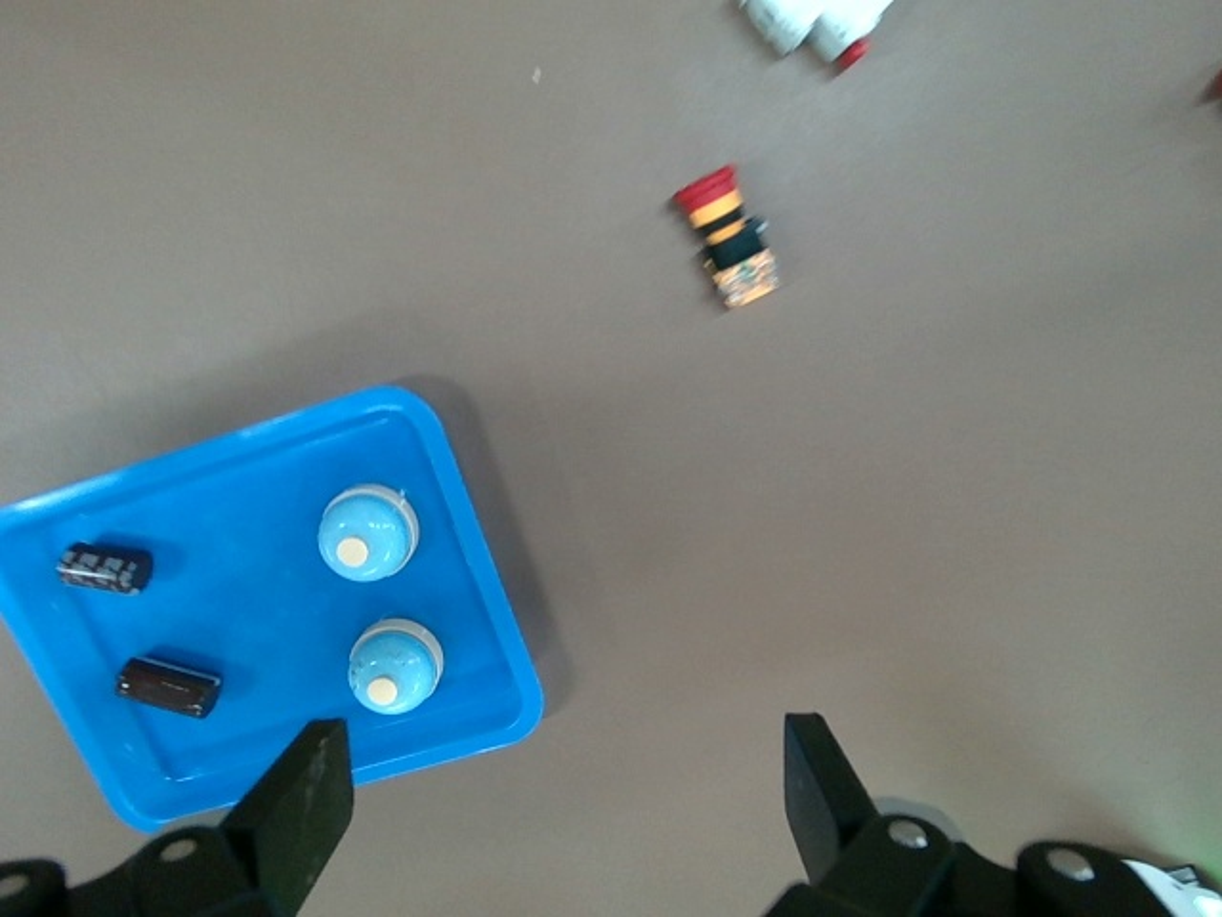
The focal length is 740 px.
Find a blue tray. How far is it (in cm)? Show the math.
Location: (243, 602)
Opposite edges: (47, 694), (487, 550)
Size in the image = sqrt((487 - 47)^2 + (694 - 550)^2) = 463 px
Real size: about 32.5 cm
Depth = focal length * real size / size in the image = 740 * 32.5 / 463 = 51.9 cm
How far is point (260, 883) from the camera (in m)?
0.112
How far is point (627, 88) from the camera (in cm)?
43.8
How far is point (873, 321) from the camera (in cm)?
47.0
